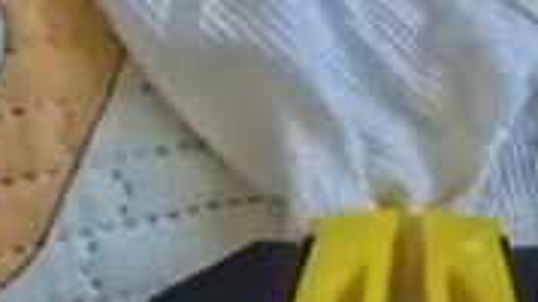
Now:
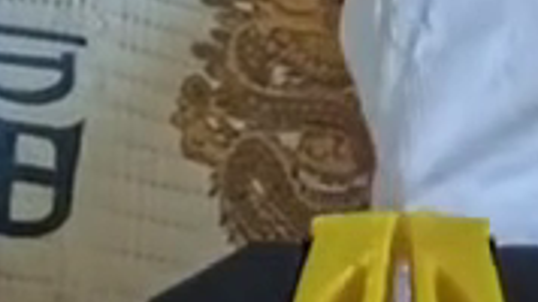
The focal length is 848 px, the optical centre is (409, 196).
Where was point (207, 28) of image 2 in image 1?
out of view
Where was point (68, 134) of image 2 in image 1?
out of view
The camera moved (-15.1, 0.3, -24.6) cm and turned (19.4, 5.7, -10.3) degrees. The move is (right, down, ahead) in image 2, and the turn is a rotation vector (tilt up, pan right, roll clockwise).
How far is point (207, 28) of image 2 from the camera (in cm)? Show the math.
Match in image 1: out of view, so can't triangulate
Depth ~ 34.5 cm
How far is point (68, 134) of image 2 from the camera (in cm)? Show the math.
Match in image 1: out of view, so can't triangulate
Depth ~ 29.3 cm
